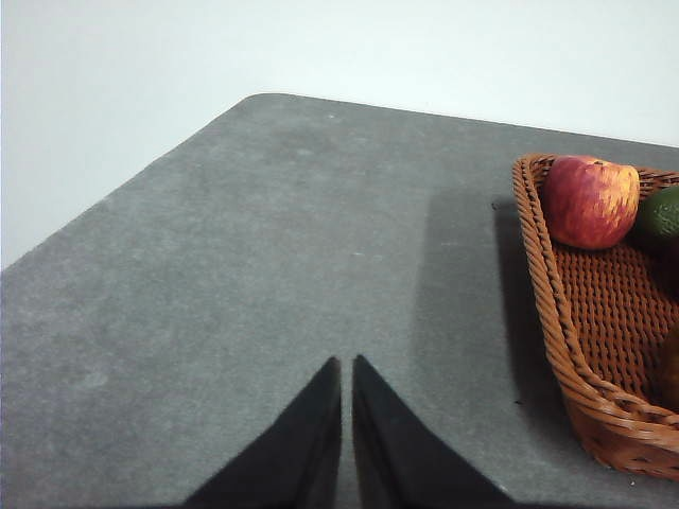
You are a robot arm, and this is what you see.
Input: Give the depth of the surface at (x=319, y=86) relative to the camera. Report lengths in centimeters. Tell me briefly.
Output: From where the picture was taken, the surface at (x=319, y=86) is about 69.6 cm away.
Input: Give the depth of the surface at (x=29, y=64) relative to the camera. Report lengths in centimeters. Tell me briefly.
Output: From where the picture was taken, the surface at (x=29, y=64) is about 73.5 cm away.
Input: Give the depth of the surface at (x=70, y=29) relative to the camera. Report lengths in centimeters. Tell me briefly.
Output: From where the picture was taken, the surface at (x=70, y=29) is about 70.5 cm away.
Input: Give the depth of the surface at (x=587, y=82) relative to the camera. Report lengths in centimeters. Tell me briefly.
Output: From where the picture was taken, the surface at (x=587, y=82) is about 64.7 cm away.
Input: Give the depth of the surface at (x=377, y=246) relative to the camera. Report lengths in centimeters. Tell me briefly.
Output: From where the picture was taken, the surface at (x=377, y=246) is about 38.9 cm away.
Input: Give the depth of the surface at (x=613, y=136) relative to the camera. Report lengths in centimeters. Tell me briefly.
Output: From where the picture was taken, the surface at (x=613, y=136) is about 68.0 cm away.
